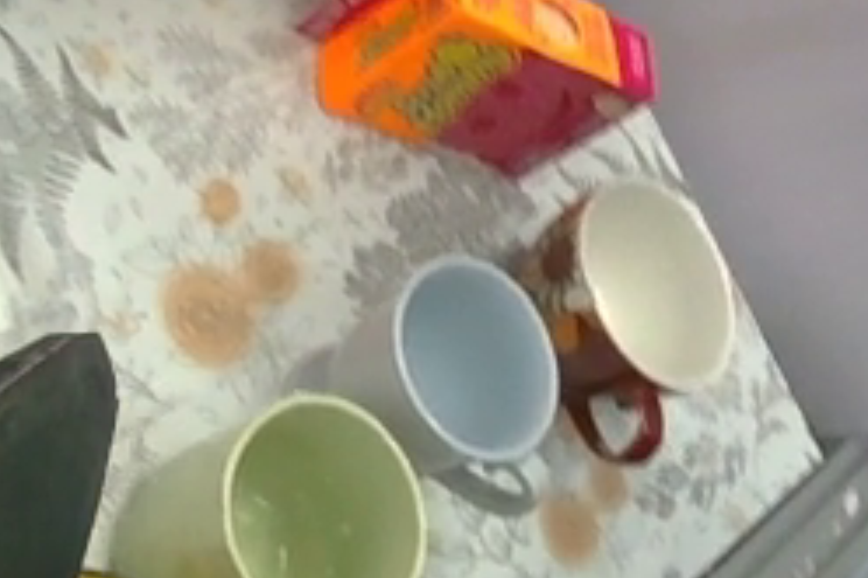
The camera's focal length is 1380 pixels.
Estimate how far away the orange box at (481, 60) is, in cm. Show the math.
True size ≈ 15.7 cm
Edges: (326, 0), (619, 114)
Apparent size = √((619 - 326)² + (114 - 0)²) = 314 px
Depth = focal length × true size / apparent size = 1380 × 15.7 / 314 = 69.0 cm
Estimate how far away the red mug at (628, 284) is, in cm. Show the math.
True size ≈ 11.0 cm
Edges: (597, 191), (666, 398)
Apparent size = √((666 - 597)² + (398 - 191)²) = 218 px
Depth = focal length × true size / apparent size = 1380 × 11.0 / 218 = 69.6 cm
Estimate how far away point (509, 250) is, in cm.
73.4
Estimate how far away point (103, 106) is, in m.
0.59
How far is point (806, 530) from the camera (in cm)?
82.4
